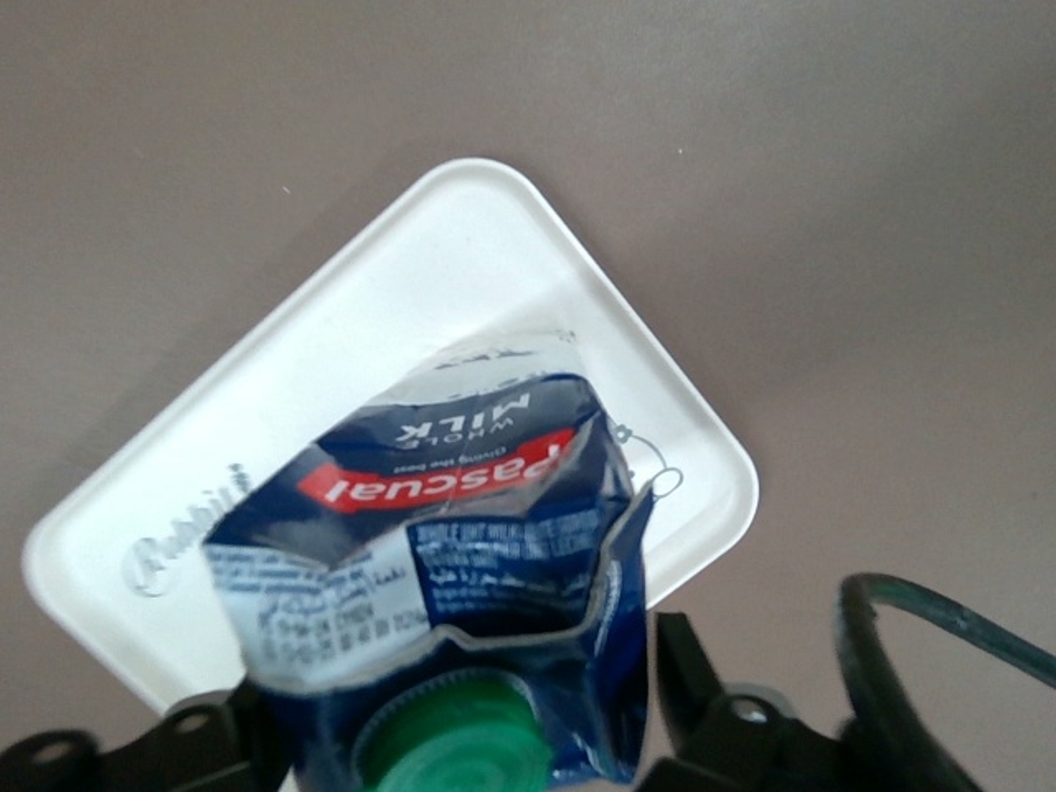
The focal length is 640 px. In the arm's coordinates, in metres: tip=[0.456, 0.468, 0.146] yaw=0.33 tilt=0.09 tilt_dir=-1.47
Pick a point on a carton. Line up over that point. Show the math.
Carton: at (446, 561)
Going straight down, the gripper lands at: (512, 464)
Error right in the picture ≈ -0.002 m
Error up in the picture ≈ 0.046 m, after correcting for the viewing angle (in raw pixels, the point is below the landing spot)
Picture right, in the arm's axes = (cos(yaw), sin(yaw)) = (cos(0.33), sin(0.33)) = (0.946, 0.324)
Picture up, in the arm's axes = (-sin(yaw), cos(yaw)) = (-0.324, 0.946)
Move = error right × picture right + error up × picture up = -0.002 × (0.946, 0.324) + 0.046 × (-0.324, 0.946) = (-0.017, 0.043) m
Goal = tip + move = (0.456, 0.468) + (-0.017, 0.043) = (0.439, 0.511) m
Length of the move = √((-0.017)² + 0.043²) = 0.046 m
Lined up to begin with (within 0.02 m)? 0.046 ≥ 0.02, so no
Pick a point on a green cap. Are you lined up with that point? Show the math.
Green cap: at (454, 746)
Going straight down, the gripper lands at: (512, 464)
Error right in the picture ≈ -0.001 m
Error up in the picture ≈ 0.019 m, after correcting for the viewing angle (in raw pixels, the point is below the landing spot)
Picture right, in the arm's axes = (cos(yaw), sin(yaw)) = (cos(0.33), sin(0.33)) = (0.946, 0.324)
Picture up, in the arm's axes = (-sin(yaw), cos(yaw)) = (-0.324, 0.946)
Move = error right × picture right + error up × picture up = -0.001 × (0.946, 0.324) + 0.019 × (-0.324, 0.946) = (-0.007, 0.018) m
Goal = tip + move = (0.456, 0.468) + (-0.007, 0.018) = (0.449, 0.486) m
Length of the move = √((-0.007)² + 0.018²) = 0.019 m
Lined up (within 0.02 m)? 0.019 < 0.02, so yes
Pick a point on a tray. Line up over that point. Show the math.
Tray: at (149, 545)
Going straight down, the gripper lands at: (512, 464)
Error right in the picture ≈ -0.170 m
Error up in the picture ≈ -0.034 m
Picture right, in the arm's axes = (cos(yaw), sin(yaw)) = (cos(0.33), sin(0.33)) = (0.946, 0.324)
Picture up, in the arm's axes = (-sin(yaw), cos(yaw)) = (-0.324, 0.946)
Move = error right × picture right + error up × picture up = -0.170 × (0.946, 0.324) + (-0.034) × (-0.324, 0.946) = (-0.150, -0.087) m
Goal = tip + move = (0.456, 0.468) + (-0.150, -0.087) = (0.306, 0.381) m
Length of the move = √((-0.150)² + (-0.087)²) = 0.173 m
Lined up to begin with (within 0.02 m)? 0.173 ≥ 0.02, so no
